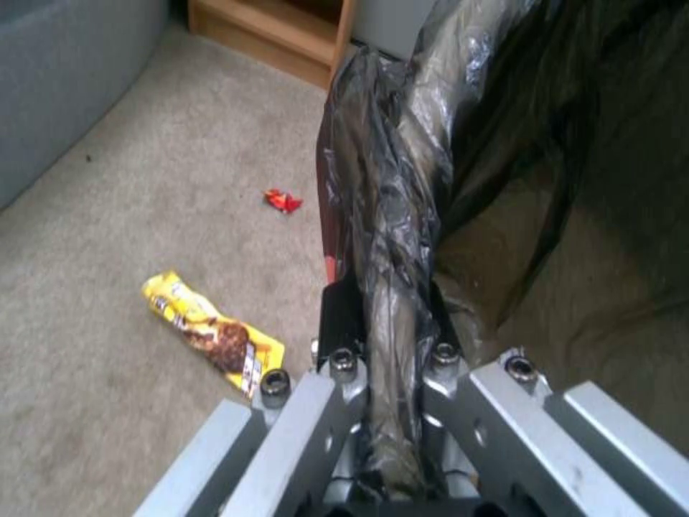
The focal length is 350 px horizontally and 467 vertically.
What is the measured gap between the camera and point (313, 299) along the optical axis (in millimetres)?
591

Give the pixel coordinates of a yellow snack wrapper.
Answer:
[213,333]

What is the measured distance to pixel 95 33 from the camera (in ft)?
1.93

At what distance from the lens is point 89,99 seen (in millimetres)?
609

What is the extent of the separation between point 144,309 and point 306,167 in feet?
1.32

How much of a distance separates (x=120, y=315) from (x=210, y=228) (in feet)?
0.58

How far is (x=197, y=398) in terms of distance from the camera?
0.45 meters

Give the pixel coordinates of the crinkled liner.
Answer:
[390, 237]

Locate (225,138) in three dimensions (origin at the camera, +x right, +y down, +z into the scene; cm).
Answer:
(-24.8, -19.9, 74.3)

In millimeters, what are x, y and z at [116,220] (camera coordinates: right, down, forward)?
(-354, -53, 552)

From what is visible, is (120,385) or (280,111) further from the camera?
(280,111)

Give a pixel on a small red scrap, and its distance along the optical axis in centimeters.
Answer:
(283,201), 68.7 centimeters

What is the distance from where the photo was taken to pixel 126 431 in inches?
16.01

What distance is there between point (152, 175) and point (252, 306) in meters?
0.27

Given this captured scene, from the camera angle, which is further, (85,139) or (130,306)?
(85,139)

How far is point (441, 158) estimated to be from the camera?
12.7cm

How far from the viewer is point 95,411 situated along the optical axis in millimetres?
408

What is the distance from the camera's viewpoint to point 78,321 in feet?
1.49

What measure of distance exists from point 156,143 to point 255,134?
0.20 meters

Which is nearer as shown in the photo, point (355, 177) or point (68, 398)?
point (355, 177)
